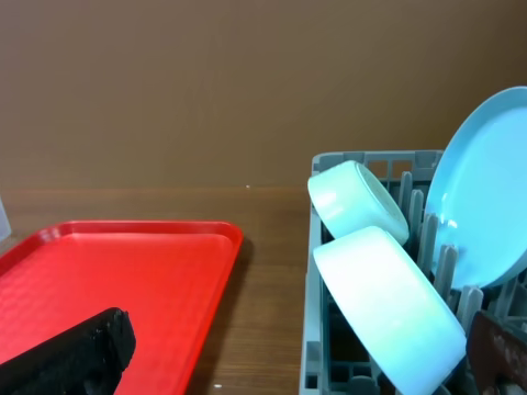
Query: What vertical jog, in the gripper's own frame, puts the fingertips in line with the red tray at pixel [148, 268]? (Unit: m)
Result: Down: 0.185 m.
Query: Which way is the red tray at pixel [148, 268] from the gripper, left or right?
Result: Left.
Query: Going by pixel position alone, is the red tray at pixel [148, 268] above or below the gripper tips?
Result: Above.
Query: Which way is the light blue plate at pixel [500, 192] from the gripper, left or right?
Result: Right.
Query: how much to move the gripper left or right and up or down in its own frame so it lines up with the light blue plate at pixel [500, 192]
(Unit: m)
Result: Right: 0.187 m and down: 0.062 m.
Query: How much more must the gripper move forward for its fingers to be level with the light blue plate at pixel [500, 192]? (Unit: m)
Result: 0.231 m.
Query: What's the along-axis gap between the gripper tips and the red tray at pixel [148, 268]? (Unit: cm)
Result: 28.0 cm.
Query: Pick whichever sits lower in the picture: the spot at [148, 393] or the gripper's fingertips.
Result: The spot at [148, 393].
